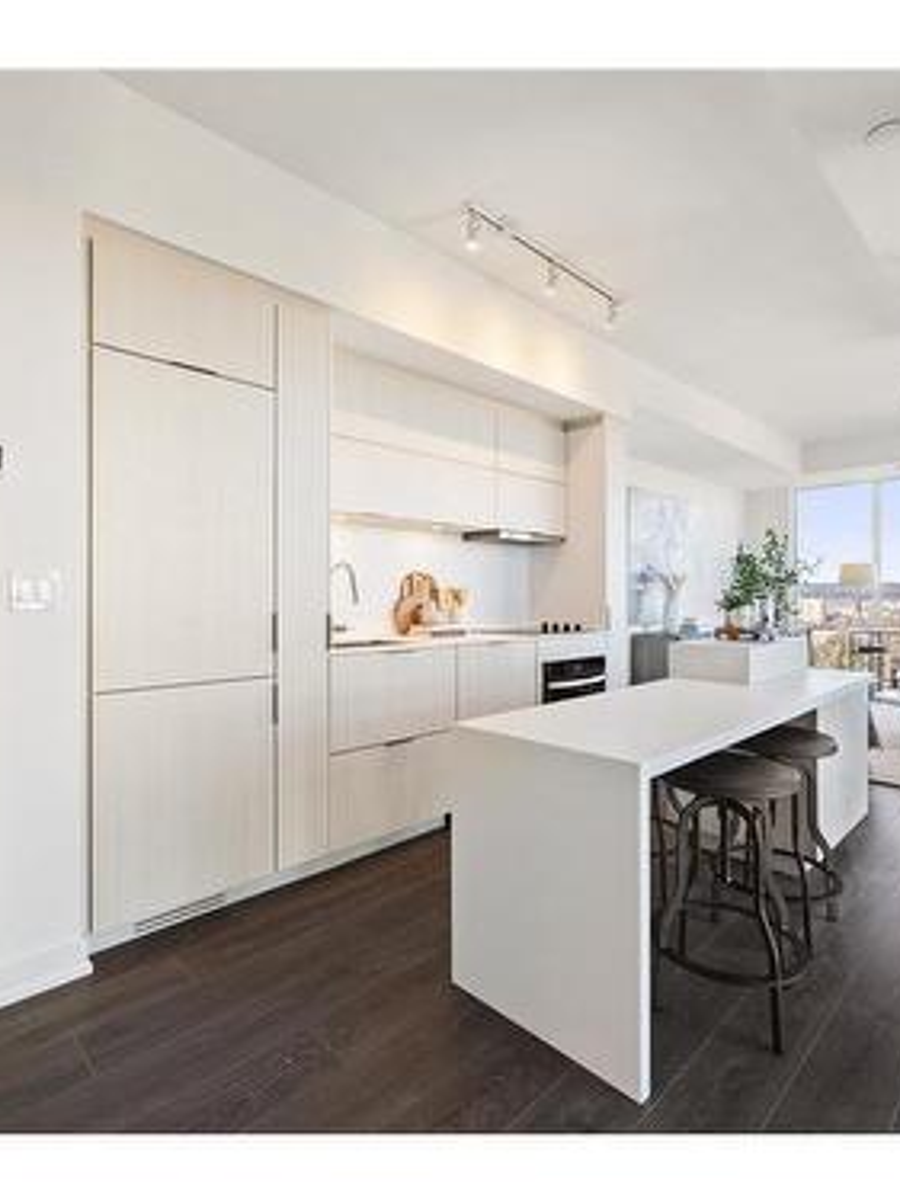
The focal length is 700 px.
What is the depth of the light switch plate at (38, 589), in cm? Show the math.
Edge pixels: (8, 590), (61, 590)
Physical size ≈ 15.4 cm
Size in the image = 61 - 8 = 53 px
Depth = focal length × physical size / size in the image = 700 × 15.4 / 53 = 203.4 cm
